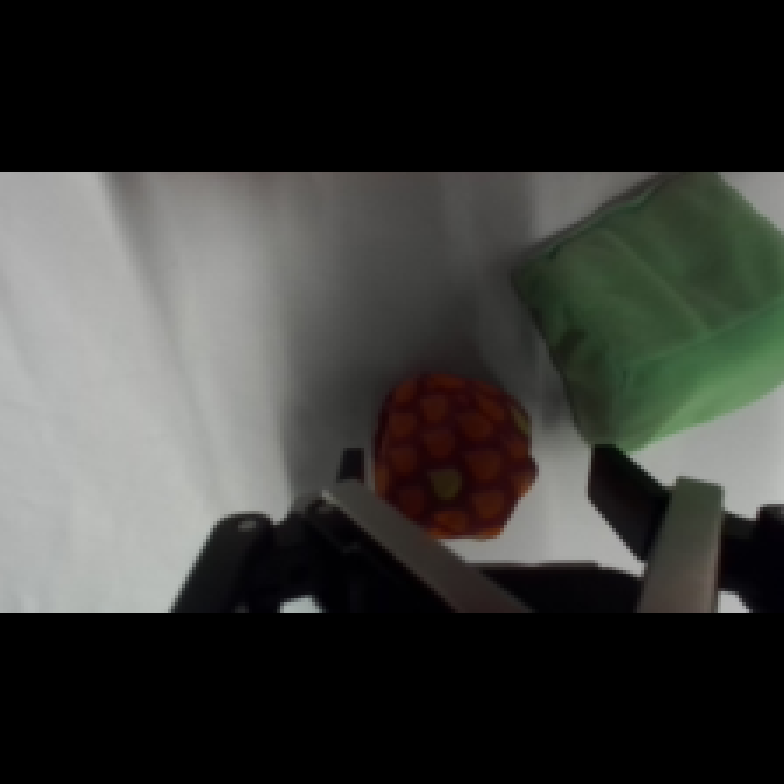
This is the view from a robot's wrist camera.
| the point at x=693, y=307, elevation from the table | 3.5 cm |
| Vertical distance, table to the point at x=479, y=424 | 4.1 cm |
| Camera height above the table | 18.1 cm |
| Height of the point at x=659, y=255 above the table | 2.0 cm |
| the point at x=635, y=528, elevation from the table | 7.8 cm |
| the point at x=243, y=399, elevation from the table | 0.0 cm |
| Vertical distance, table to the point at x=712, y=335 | 4.1 cm |
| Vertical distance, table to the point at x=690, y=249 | 2.2 cm |
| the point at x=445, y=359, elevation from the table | 0.0 cm |
